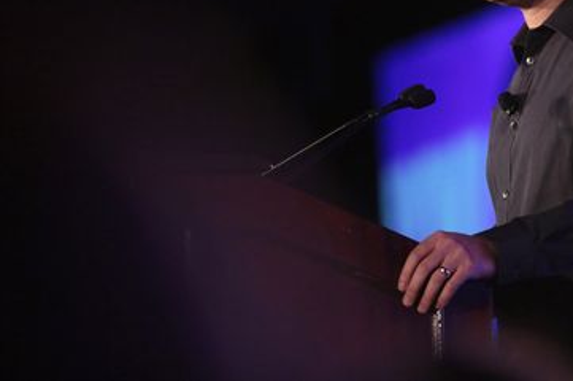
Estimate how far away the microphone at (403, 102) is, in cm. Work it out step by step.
Edge pixels: (261, 172), (435, 94)
Real size across the view ≈ 24.2 cm
Size in pixels = √((435 − 261)² + (172 − 94)²) = 191 px
Focal length ≈ 5010 px
Depth = focal length × real size ÷ size in pixels = 5010 × 24.2 ÷ 191 = 634.8 cm
